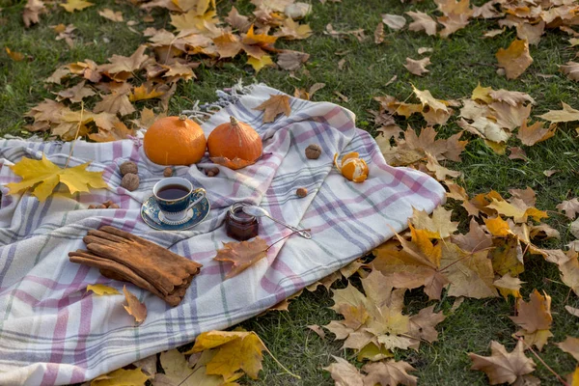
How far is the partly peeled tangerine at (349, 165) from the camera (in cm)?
296.5
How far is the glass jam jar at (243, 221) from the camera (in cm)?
260.9
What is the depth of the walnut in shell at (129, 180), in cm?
290.0
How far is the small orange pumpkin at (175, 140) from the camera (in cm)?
296.7
